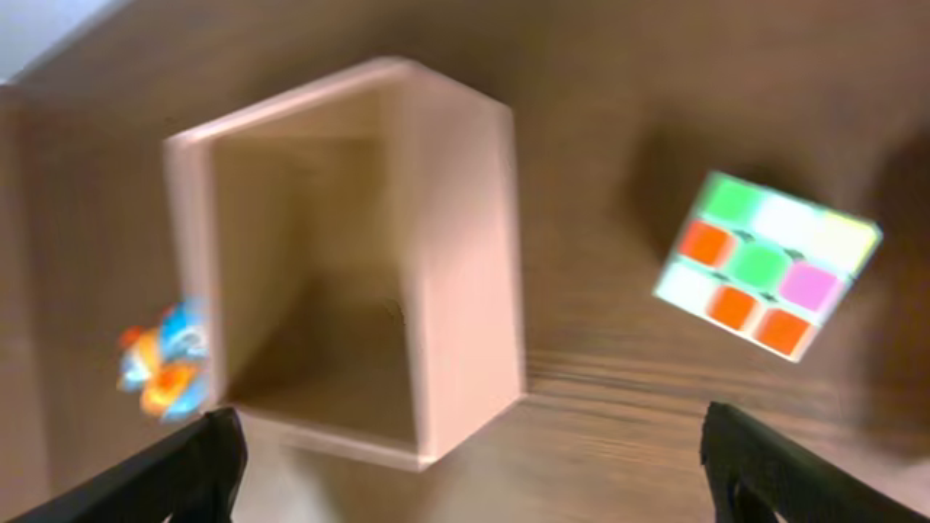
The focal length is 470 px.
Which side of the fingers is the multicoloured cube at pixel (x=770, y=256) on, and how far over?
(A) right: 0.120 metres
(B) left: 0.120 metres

(A) right: 0.120 metres

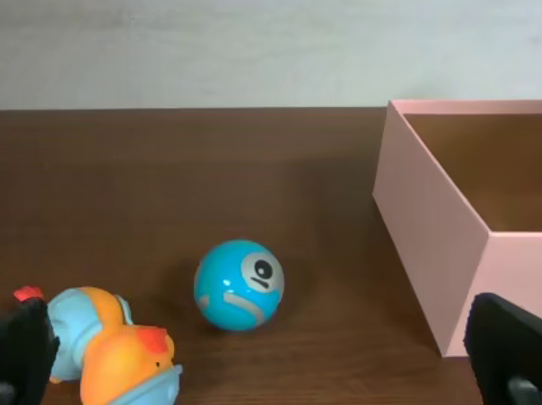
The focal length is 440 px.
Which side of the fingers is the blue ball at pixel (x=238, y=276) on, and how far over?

left: 0.015 metres

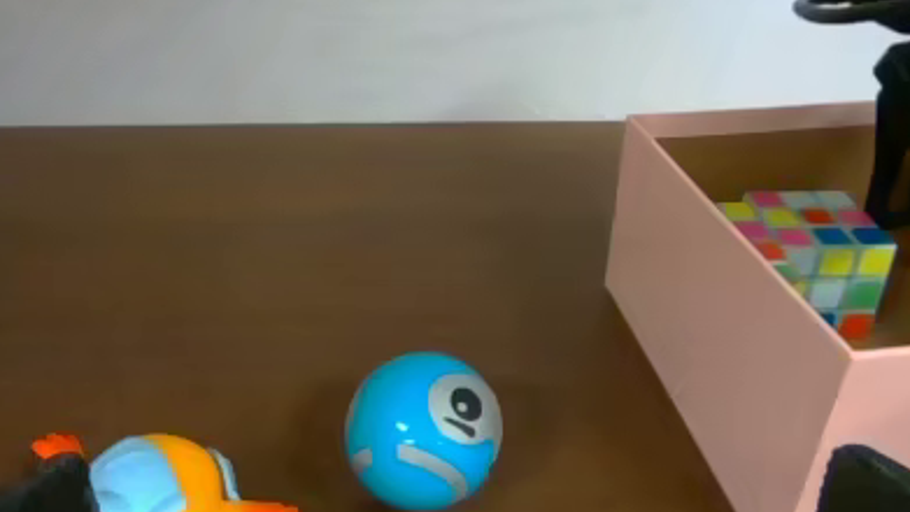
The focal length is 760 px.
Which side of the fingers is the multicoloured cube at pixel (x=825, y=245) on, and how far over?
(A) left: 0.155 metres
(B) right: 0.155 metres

(B) right: 0.155 metres

